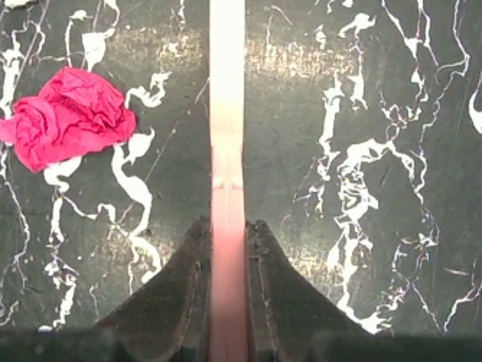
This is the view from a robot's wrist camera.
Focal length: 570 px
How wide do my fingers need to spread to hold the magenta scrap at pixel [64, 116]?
4.5 cm
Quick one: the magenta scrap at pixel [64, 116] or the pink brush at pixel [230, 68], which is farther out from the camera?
the magenta scrap
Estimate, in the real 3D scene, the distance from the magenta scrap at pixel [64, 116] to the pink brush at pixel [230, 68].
17.6 cm
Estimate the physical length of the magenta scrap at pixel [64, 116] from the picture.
6.5 cm
